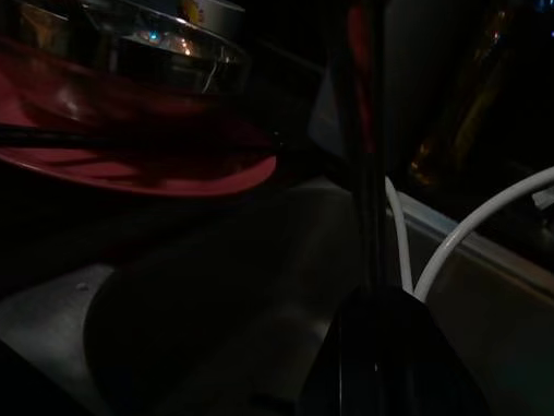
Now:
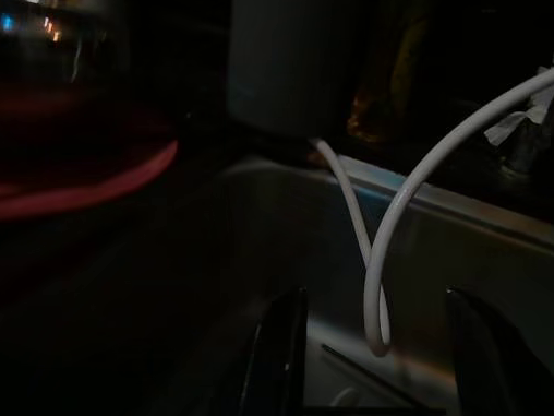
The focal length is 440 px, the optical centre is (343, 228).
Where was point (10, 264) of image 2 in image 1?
[135, 229]
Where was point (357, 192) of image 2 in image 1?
[408, 227]
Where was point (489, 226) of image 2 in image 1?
[522, 280]
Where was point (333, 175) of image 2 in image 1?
[389, 207]
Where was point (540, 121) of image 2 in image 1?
out of view
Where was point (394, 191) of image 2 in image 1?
[441, 232]
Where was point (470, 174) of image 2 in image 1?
[513, 230]
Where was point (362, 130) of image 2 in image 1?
[422, 173]
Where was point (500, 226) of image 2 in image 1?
[532, 282]
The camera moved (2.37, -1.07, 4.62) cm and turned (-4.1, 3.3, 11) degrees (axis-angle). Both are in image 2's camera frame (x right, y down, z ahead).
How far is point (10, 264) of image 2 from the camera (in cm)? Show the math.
In image 1: (135, 229)
Lens distortion: small
Without the rotation = (135, 229) rotated by (4.1, -3.3, -11) degrees = (105, 241)
Disparity in x = 105 - 10 = 95 px
Pixels from centre = 105 - 343 = -238 px
Depth = (focal length × move right - pixels from centre × move ahead) / disparity = (440 × 2.37 - (-238) × 4.62) / 95 = (1042.8 - (-1099.56)) / 95 = 2142.36 / 95 = 22.6 cm
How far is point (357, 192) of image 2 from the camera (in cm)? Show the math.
In image 1: (408, 227)
Lens distortion: small
Without the rotation = (408, 227) rotated by (4.1, -3.3, -11) degrees = (378, 186)
Disparity in x = 378 - 357 = 21 px
Pixels from centre = 378 - 343 = 35 px
Depth = (focal length × move right - pixels from centre × move ahead) / disparity = (440 × 2.37 - 35 × 4.62) / 21 = (1042.8 - 161.7) / 21 = 881.1 / 21 = 42.0 cm
